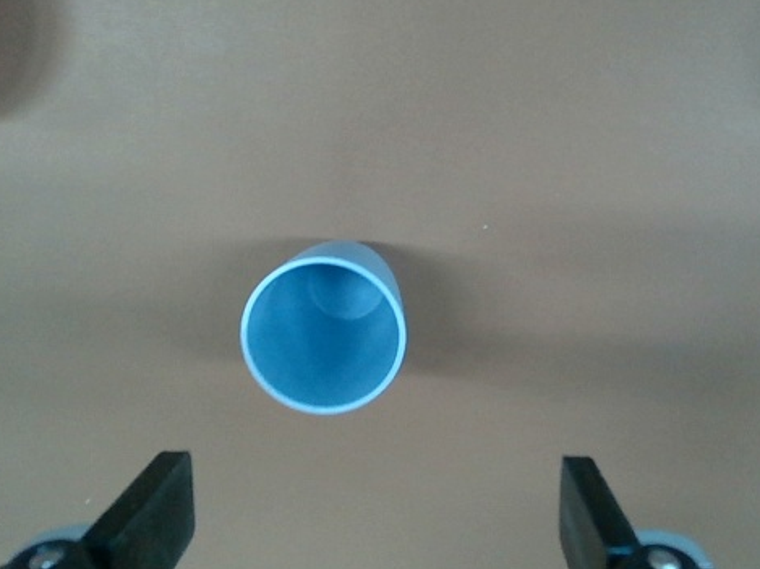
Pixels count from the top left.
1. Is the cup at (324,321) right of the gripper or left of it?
Left
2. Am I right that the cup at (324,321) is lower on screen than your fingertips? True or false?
False
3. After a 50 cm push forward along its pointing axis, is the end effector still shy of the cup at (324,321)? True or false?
False
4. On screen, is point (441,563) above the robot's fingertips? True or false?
False
